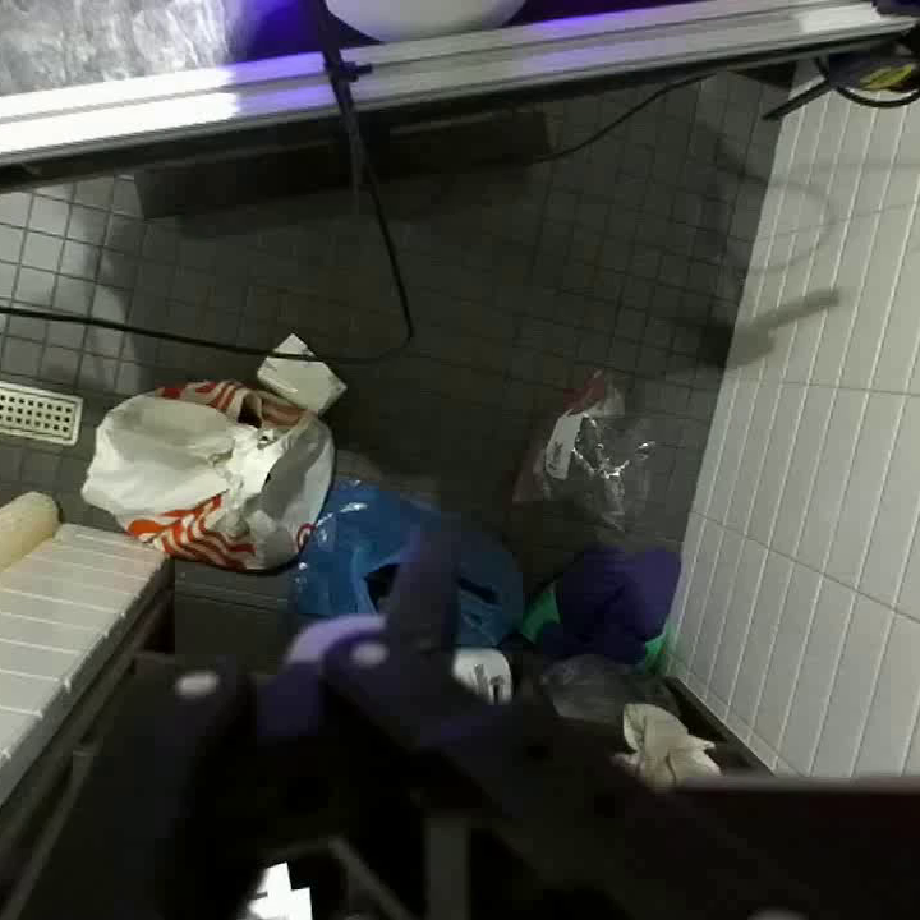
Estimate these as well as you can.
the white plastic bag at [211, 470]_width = 32.7 cm
